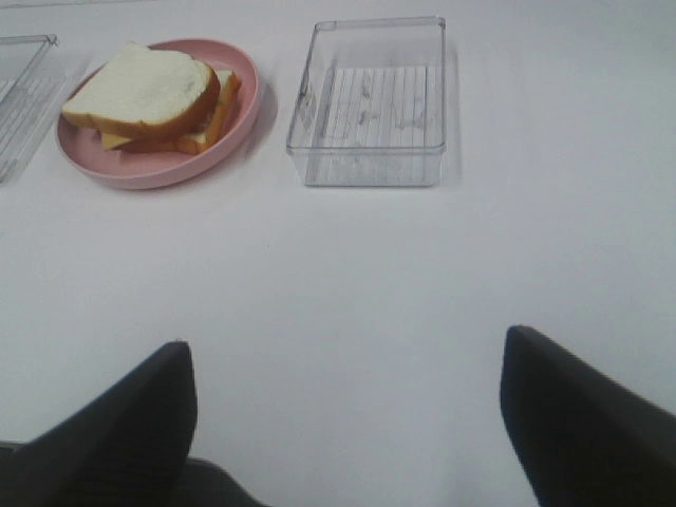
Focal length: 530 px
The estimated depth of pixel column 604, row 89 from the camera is 51cm.
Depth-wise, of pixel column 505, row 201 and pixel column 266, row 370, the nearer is pixel column 266, row 370.
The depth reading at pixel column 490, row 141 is 48cm.
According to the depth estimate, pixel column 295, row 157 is 44cm from the camera.
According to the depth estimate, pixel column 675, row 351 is 34cm from the camera.
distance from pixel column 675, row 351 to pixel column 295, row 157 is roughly 31cm
